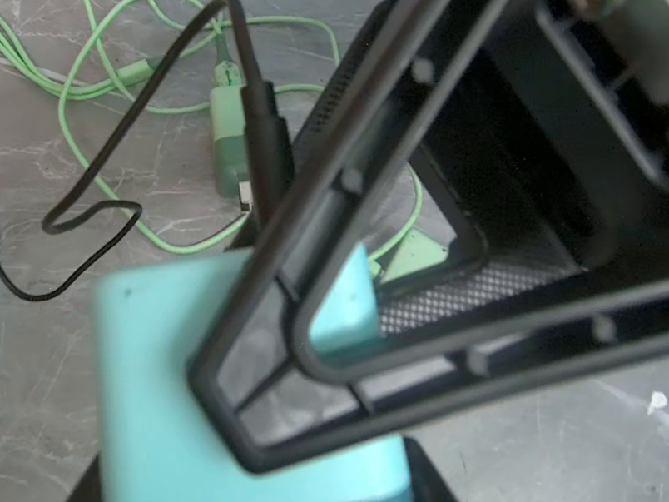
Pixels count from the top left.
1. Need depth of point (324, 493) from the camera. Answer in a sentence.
The camera sees point (324, 493) at a depth of 7.8cm.
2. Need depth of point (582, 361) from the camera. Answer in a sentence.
The camera sees point (582, 361) at a depth of 7.4cm.
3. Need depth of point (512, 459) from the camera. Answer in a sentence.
The camera sees point (512, 459) at a depth of 30.2cm.
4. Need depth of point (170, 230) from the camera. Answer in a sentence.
The camera sees point (170, 230) at a depth of 30.3cm.
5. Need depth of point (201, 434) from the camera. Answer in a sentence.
The camera sees point (201, 434) at a depth of 7.5cm.
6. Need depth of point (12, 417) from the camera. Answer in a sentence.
The camera sees point (12, 417) at a depth of 26.4cm.
